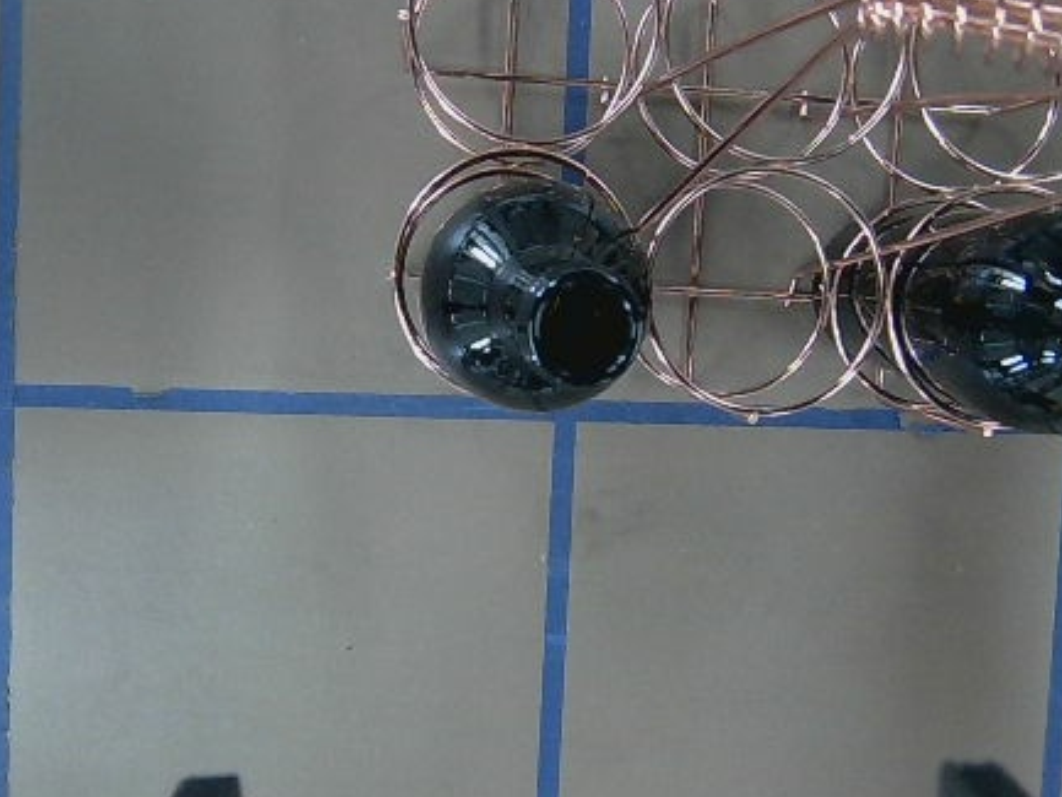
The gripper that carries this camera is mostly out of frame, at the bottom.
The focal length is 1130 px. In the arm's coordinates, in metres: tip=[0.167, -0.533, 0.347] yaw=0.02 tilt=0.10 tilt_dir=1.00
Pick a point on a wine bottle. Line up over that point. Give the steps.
Wine bottle: pixel (489, 315)
Spot straight below the gripper: (484, 502)
Error right in the picture ≈ -0.005 m
Error up in the picture ≈ 0.075 m
Picture right, in the arm's axes = (cos(yaw), sin(yaw)) = (cos(0.02), sin(0.02)) = (1.000, 0.020)
Picture up, in the arm's axes = (-sin(yaw), cos(yaw)) = (-0.020, 1.000)
Move = error right × picture right + error up × picture up = -0.005 × (1.000, 0.020) + 0.075 × (-0.020, 1.000) = (-0.007, 0.075) m
Target = tip + move = (0.167, -0.533) + (-0.007, 0.075) = (0.160, -0.458) m
Distance to move = √((-0.007)² + 0.075²) = 0.075 m
Already lined up (within 0.02 m)? 0.075 ≥ 0.02, so no
